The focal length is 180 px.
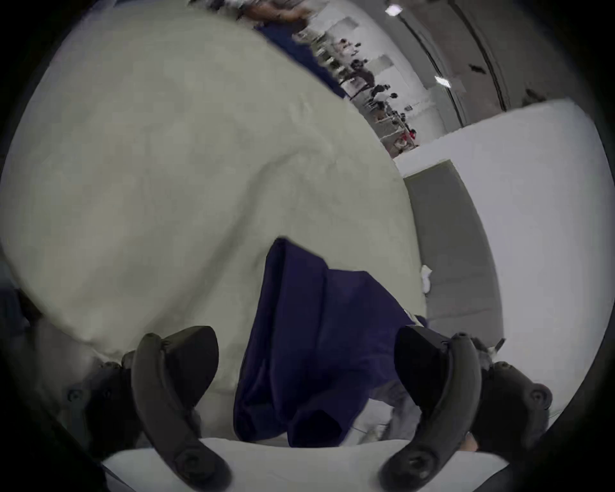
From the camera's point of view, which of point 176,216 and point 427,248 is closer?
point 176,216

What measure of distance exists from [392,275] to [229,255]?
40.6 centimetres

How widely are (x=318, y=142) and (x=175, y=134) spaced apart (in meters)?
0.247

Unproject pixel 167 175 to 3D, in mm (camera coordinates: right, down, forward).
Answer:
(-113, -58, 112)

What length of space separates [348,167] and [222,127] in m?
0.284

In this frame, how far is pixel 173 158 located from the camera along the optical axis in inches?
4.57

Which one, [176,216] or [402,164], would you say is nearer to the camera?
[176,216]

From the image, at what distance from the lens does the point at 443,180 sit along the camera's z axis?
86.2 centimetres

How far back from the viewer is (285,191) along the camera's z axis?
20.8 cm

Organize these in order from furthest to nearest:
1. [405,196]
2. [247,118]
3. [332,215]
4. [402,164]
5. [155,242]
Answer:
1. [402,164]
2. [405,196]
3. [332,215]
4. [247,118]
5. [155,242]

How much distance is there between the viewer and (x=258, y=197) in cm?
17.7

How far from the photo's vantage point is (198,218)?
0.128 m

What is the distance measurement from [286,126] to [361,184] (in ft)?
0.750

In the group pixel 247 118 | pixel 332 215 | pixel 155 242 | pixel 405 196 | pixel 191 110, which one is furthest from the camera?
pixel 405 196

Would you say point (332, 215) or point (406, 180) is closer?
point (332, 215)

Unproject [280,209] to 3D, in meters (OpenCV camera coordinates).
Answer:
(-0.030, -0.040, 0.197)

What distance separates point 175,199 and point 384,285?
0.398 m

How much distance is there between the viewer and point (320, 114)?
0.348 m

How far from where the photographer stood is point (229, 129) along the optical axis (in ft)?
0.539

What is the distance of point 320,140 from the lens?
30.8 centimetres

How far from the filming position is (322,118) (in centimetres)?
34.9

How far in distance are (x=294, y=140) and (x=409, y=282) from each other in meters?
0.568

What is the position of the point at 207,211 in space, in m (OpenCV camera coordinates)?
(-0.083, -0.029, 0.135)
